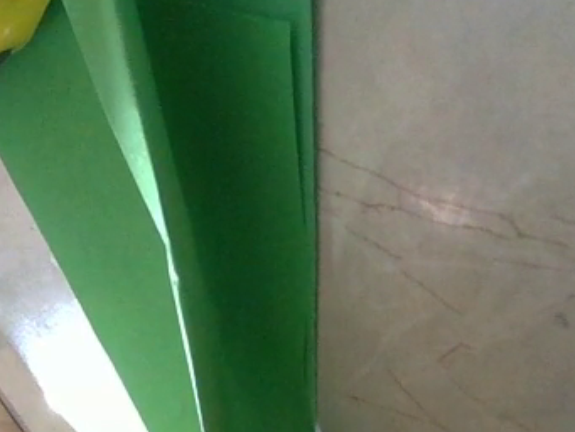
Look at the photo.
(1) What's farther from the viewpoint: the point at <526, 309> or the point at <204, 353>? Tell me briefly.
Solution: My answer is the point at <204, 353>.
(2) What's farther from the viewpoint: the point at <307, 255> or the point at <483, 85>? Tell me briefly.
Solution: My answer is the point at <307, 255>.
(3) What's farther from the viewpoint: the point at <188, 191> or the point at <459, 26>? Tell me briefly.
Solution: My answer is the point at <188, 191>.
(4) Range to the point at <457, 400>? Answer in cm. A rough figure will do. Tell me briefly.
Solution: Looks like 7 cm.
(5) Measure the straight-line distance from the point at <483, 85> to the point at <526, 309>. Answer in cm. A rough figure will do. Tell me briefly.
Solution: That's roughly 2 cm.
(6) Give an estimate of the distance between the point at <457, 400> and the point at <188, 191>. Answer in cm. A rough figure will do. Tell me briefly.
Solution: Roughly 4 cm in a straight line.
